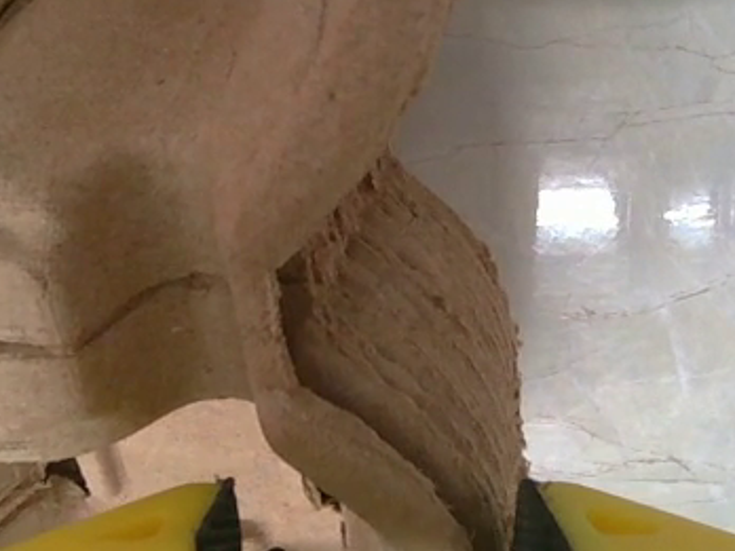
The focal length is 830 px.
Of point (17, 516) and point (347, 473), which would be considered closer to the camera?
point (347, 473)

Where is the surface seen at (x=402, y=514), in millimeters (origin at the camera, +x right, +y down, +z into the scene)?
(4, 24, 86)

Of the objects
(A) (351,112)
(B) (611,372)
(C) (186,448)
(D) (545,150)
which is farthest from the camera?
(B) (611,372)

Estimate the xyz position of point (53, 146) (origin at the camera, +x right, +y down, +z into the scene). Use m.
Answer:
(-0.030, -0.012, 0.077)

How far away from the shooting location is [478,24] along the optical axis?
0.490 feet

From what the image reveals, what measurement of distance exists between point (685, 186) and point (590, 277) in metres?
0.03

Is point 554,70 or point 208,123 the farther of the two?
point 554,70

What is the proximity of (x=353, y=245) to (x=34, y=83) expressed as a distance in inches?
1.49

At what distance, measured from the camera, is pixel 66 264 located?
0.08 meters

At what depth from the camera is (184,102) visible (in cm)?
8.1

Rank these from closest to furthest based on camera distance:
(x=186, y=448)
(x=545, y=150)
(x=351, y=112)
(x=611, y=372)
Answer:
1. (x=351, y=112)
2. (x=186, y=448)
3. (x=545, y=150)
4. (x=611, y=372)

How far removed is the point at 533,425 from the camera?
194 mm

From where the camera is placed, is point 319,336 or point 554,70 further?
point 554,70

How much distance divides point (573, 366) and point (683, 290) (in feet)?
0.10

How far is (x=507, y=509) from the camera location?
0.10m

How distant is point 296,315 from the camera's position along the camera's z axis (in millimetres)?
82

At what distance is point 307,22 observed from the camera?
0.07m

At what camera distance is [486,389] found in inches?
4.04

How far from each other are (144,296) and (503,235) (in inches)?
3.94

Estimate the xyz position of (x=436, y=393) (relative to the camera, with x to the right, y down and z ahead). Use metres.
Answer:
(0.007, 0.013, 0.091)

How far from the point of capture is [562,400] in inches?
7.43

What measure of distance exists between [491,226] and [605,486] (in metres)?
0.07
